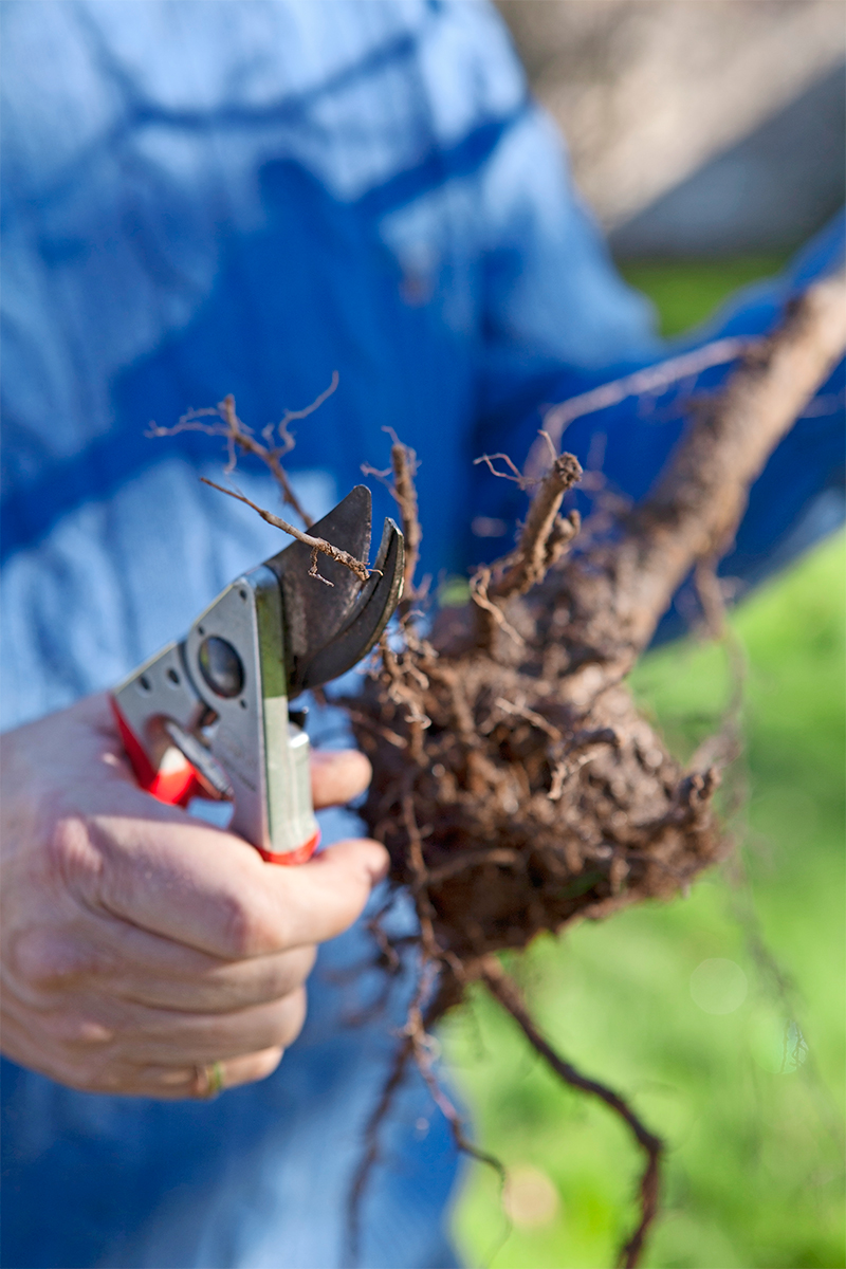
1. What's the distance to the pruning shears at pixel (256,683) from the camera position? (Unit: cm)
38.8 cm
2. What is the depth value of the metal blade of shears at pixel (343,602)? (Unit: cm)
37.2 cm
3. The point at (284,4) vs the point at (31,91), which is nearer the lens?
The point at (31,91)
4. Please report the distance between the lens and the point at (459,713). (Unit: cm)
46.3 cm
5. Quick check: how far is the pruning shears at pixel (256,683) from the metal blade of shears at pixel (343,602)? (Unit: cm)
3.9 cm
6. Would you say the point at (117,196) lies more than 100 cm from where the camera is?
No
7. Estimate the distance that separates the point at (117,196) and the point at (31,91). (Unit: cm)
4.7 cm
